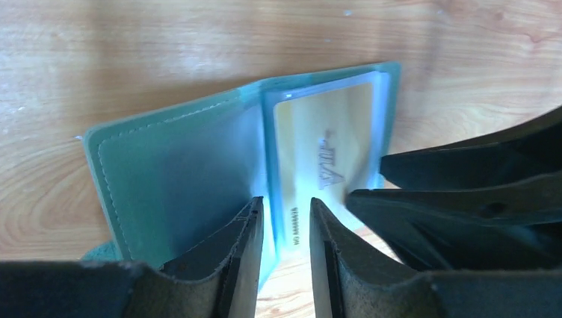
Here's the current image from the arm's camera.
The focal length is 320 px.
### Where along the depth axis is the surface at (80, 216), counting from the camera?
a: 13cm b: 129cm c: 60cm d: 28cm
a: 13cm

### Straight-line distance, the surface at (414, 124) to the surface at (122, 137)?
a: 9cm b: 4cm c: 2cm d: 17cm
d: 17cm

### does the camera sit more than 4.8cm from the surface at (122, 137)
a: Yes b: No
a: Yes

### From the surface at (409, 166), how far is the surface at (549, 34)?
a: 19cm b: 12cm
a: 19cm

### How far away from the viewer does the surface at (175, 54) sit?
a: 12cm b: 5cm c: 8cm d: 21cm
a: 12cm

